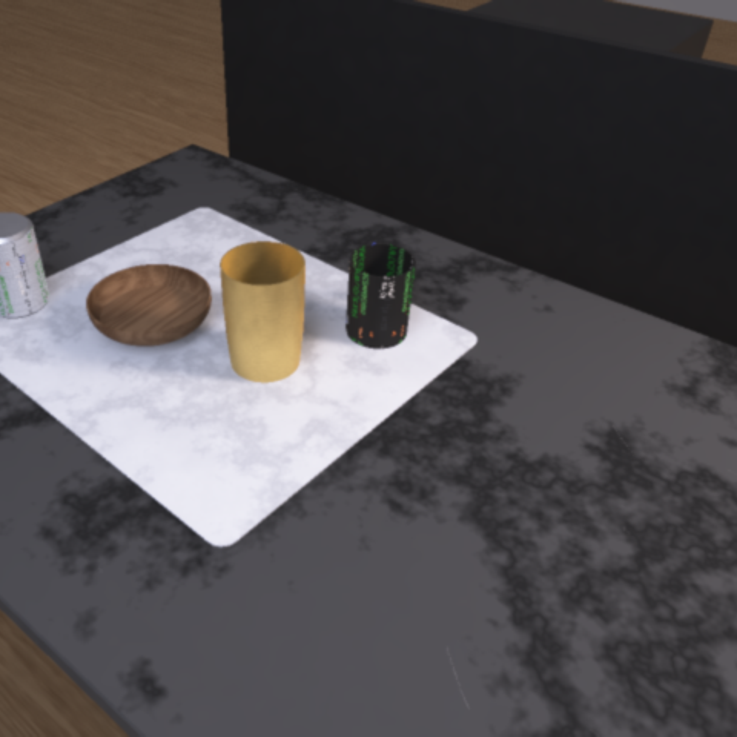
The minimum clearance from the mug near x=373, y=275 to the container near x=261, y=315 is 0.063 m.
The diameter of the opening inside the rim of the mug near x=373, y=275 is 0.071 m.
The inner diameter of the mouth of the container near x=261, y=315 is 0.085 m.
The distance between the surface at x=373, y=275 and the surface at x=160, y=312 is 0.264 m.
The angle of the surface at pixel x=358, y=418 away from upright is 90°.
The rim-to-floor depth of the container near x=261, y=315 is 0.123 m.
